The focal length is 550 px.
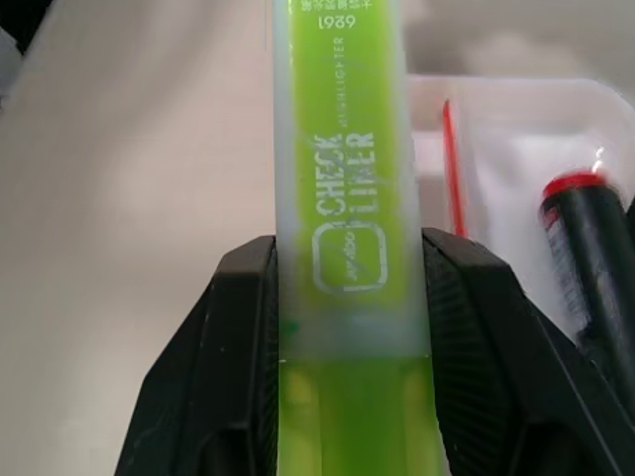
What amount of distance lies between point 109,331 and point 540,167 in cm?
13.1

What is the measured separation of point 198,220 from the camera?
0.519ft

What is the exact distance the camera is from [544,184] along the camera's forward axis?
16.1 centimetres

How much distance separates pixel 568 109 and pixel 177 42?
133mm

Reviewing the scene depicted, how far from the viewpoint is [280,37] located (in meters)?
0.102

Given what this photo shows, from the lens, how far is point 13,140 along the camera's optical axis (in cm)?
17.4

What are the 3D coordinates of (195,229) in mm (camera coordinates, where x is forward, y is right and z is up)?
(157, -35, 2)

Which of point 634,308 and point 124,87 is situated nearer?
point 634,308

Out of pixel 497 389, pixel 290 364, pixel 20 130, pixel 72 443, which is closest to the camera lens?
pixel 497 389

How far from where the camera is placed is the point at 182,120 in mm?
175

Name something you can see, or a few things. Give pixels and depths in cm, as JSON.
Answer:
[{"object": "green highlighter", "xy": [348, 192], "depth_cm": 9.0}]

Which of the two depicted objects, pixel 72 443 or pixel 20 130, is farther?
pixel 20 130

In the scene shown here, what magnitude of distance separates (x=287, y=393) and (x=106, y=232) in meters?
0.097

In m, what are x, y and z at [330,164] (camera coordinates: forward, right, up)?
(0.092, 0.002, 0.012)

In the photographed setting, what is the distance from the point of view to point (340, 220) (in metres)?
0.089

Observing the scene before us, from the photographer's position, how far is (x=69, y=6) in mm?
201

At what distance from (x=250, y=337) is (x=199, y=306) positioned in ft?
0.037

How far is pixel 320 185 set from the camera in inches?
3.58
